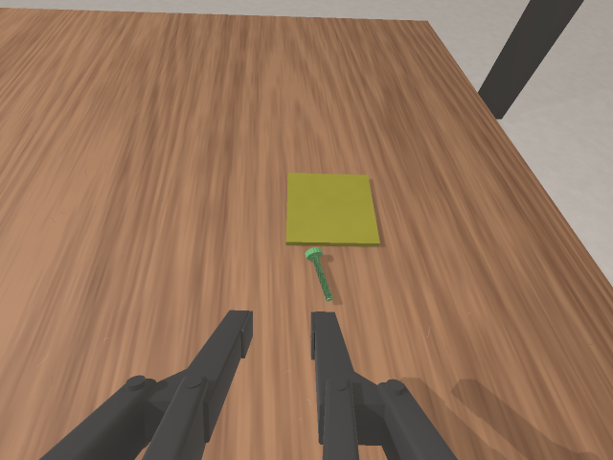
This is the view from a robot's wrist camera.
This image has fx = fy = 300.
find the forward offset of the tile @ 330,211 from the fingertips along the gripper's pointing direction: around 15.8 centimeters
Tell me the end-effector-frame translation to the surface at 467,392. right: 12.4 centimeters, down: 8.2 centimeters and forward: 6.4 centimeters
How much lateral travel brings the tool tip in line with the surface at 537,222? right: 24.2 centimeters
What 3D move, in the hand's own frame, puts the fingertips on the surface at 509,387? right: 15.5 centimeters, down: 8.1 centimeters and forward: 6.8 centimeters
